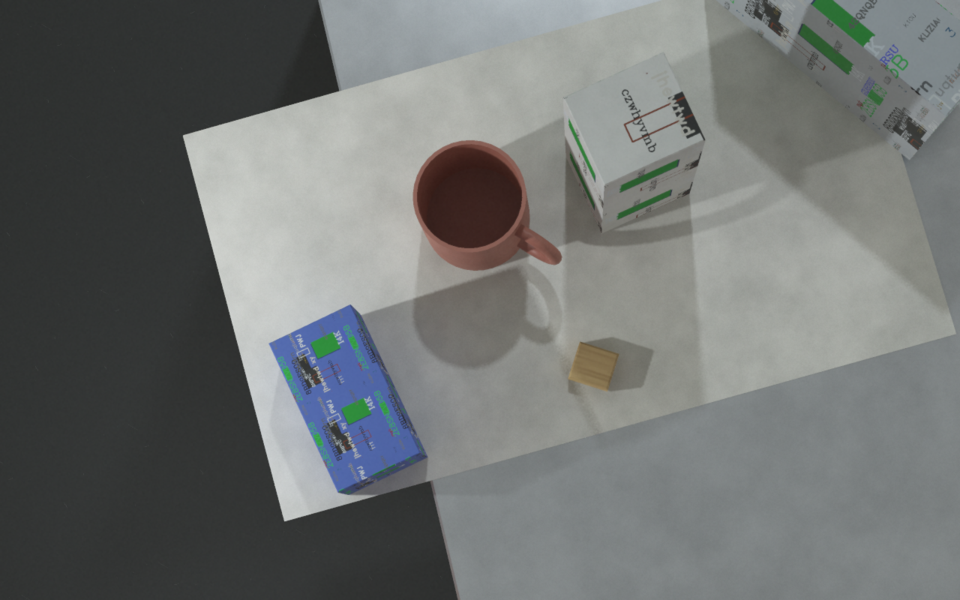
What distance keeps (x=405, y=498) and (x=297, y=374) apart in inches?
39.95

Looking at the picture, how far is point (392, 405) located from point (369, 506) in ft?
3.35

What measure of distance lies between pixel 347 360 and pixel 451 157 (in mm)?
171

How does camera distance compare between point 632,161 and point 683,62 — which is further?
point 683,62

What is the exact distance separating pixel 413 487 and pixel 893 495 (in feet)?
3.39

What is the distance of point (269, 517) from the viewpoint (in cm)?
260.3

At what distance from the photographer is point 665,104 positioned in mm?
1460

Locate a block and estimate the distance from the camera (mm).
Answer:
(593,366), 1652 mm

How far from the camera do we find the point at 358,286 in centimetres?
168.3

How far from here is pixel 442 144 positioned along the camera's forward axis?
1.69 meters

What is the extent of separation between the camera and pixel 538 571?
1652 millimetres

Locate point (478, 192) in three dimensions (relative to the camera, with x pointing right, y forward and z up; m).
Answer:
(-0.001, 1.683, 0.084)

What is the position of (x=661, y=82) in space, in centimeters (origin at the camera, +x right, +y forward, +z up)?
(12.2, 146.2, 14.7)

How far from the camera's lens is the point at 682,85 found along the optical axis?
66.48 inches

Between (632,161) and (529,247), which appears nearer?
(632,161)

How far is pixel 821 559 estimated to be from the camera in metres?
1.64

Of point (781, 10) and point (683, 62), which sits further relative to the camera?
point (683, 62)

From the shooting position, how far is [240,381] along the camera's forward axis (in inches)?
103.27
